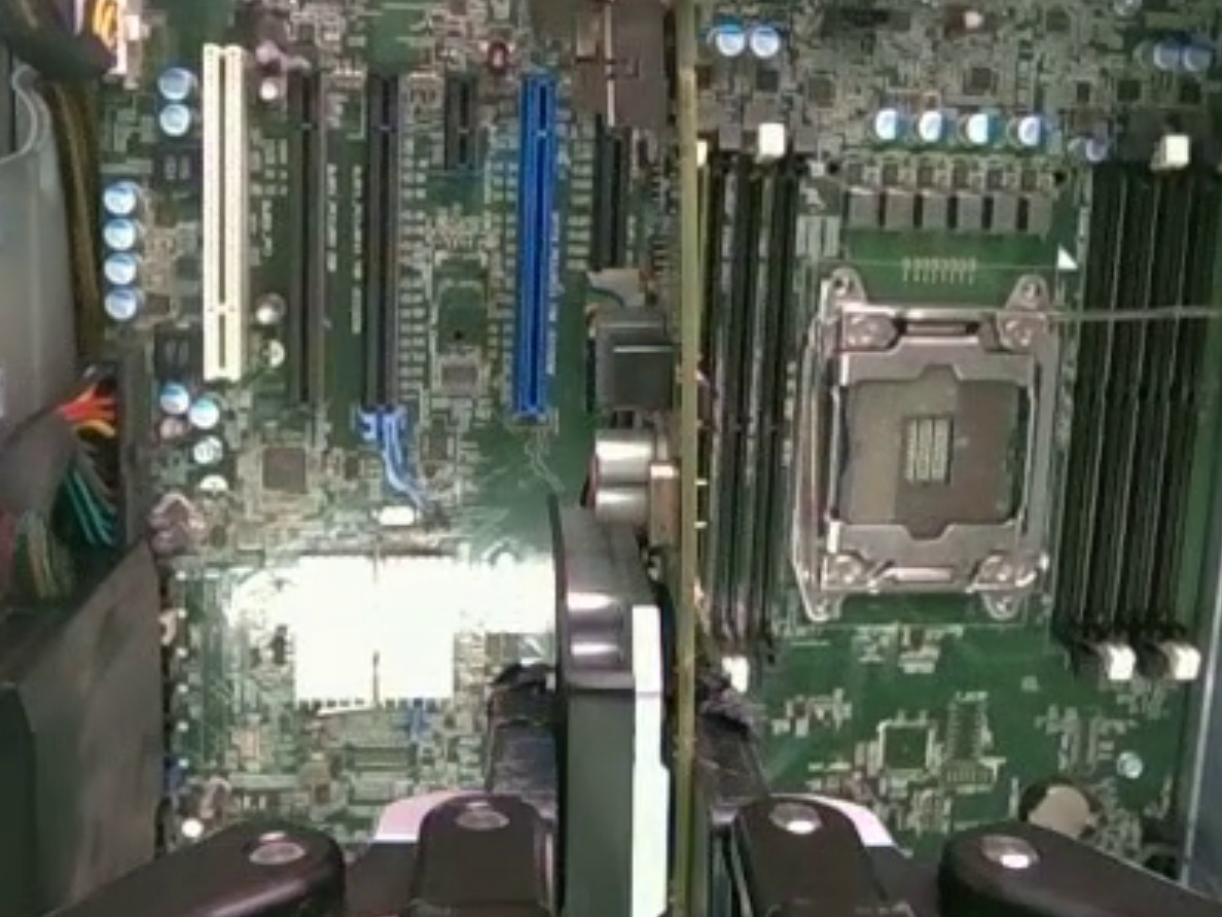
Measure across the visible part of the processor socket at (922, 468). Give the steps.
Actual size ≈ 8.2 cm
Edge pixels: (917, 589), (930, 309)
Apparent size = √((930 - 917)² + (589 - 309)²) = 280 px
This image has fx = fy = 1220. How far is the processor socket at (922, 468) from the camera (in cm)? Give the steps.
Distance from the camera = focal length · actual size / apparent size = 1220 · 8.2 / 280 = 35.7 cm
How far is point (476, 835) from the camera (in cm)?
10.5
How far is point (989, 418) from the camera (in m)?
0.350
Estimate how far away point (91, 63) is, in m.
0.268
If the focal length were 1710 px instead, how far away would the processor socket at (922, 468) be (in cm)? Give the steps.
Distance from the camera = focal length · actual size / apparent size = 1710 · 8.2 / 280 = 50.1 cm
